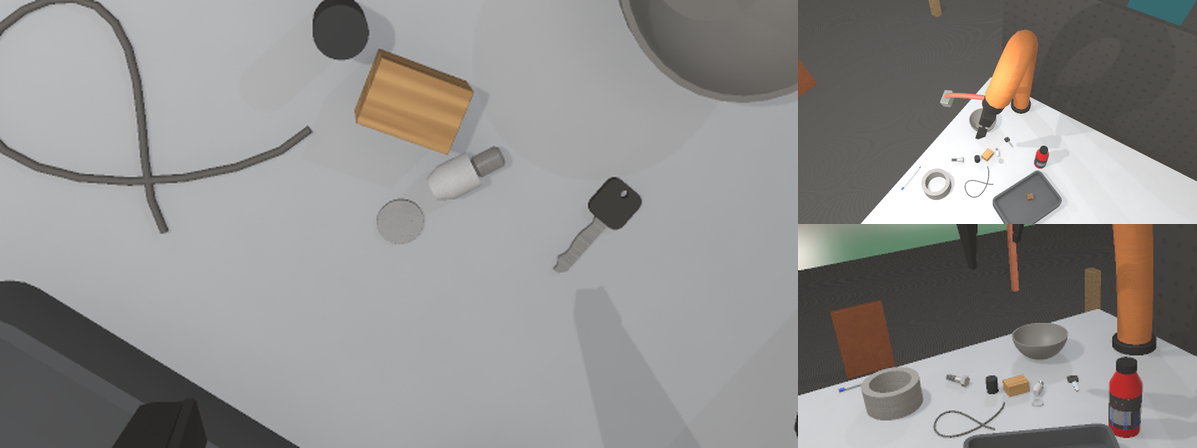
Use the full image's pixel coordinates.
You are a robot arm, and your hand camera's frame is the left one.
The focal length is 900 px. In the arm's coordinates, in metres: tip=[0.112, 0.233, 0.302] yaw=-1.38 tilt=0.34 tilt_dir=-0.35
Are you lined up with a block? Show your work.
Block: at (412, 101)
Where the gripper would land: (388, 79)
Gap right in the image ≈ 0.009 m
Gap up in the image ≈ -0.011 m
Image right, in the arm's axes = (cos(yaw), sin(yaw)) = (cos(-1.38), sin(-1.38)) = (0.190, -0.982)
Image up, in the arm's axes = (-sin(yaw), cos(yaw)) = (0.982, 0.190)
Move = gap right × image right + gap up × image up = 0.009 × (0.190, -0.982) + (-0.011) × (0.982, 0.190) = (-0.009, -0.011) m
Target = tip + move = (0.112, 0.233) + (-0.009, -0.011) = (0.103, 0.222) m
Distance to move = √((-0.009)² + (-0.011)²) = 0.014 m
Lined up (within 0.02 m)? 0.014 < 0.02, so yes
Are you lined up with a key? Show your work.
Key: at (605, 214)
Where the gripper would land: (388, 79)
Gap right in the image ≈ 0.098 m
Gap up in the image ≈ -0.077 m
Image right, in the arm's axes = (cos(yaw), sin(yaw)) = (cos(-1.38), sin(-1.38)) = (0.190, -0.982)
Image up, in the arm's axes = (-sin(yaw), cos(yaw)) = (0.982, 0.190)
Move = gap right × image right + gap up × image up = 0.098 × (0.190, -0.982) + (-0.077) × (0.982, 0.190) = (-0.057, -0.111) m
Target = tip + move = (0.112, 0.233) + (-0.057, -0.111) = (0.055, 0.122) m
Distance to move = √((-0.057)² + (-0.111)²) = 0.125 m
Lined up (within 0.02 m)? 0.125 ≥ 0.02, so no
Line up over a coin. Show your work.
Coin: at (399, 220)
Where the gripper would land: (388, 79)
Gap right in the image ≈ 0.003 m
Gap up in the image ≈ -0.071 m
Image right, in the arm's axes = (cos(yaw), sin(yaw)) = (cos(-1.38), sin(-1.38)) = (0.190, -0.982)
Image up, in the arm's axes = (-sin(yaw), cos(yaw)) = (0.982, 0.190)
Move = gap right × image right + gap up × image up = 0.003 × (0.190, -0.982) + (-0.071) × (0.982, 0.190) = (-0.069, -0.016) m
Target = tip + move = (0.112, 0.233) + (-0.069, -0.016) = (0.043, 0.217) m
Distance to move = √((-0.069)² + (-0.016)²) = 0.071 m
Lined up already (within 0.02 m)? 0.071 ≥ 0.02, so no
